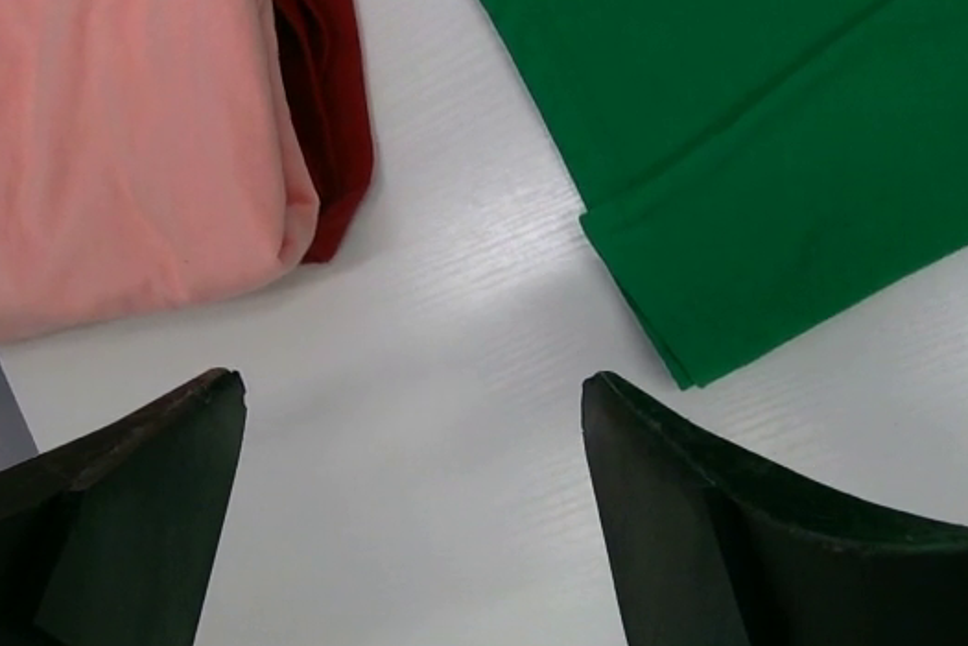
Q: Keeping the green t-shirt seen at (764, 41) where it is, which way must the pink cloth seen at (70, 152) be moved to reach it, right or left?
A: right
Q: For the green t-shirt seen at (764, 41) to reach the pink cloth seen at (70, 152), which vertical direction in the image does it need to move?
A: down
